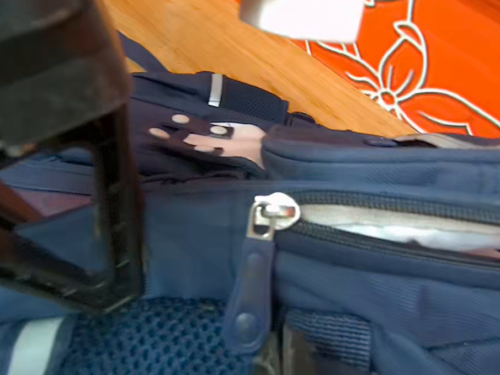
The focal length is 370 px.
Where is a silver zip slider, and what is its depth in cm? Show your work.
Location: (275, 210)
Edge pixels: (249, 212), (297, 220)
Apparent size = √((297 - 249)² + (220 - 212)²) = 49 px
Actual size ≈ 1.8 cm
Depth = focal length × actual size / apparent size = 370 × 1.8 / 49 = 13.6 cm
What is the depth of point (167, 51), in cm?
51.0
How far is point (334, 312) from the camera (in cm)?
13.1
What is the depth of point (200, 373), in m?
0.122
